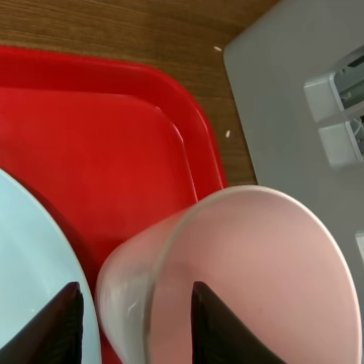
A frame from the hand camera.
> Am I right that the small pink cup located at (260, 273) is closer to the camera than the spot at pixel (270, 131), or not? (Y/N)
Y
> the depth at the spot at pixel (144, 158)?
0.194 m
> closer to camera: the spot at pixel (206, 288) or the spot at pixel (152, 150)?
The spot at pixel (206, 288)
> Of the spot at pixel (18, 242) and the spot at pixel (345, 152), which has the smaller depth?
The spot at pixel (18, 242)
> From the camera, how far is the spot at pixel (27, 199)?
0.129 m
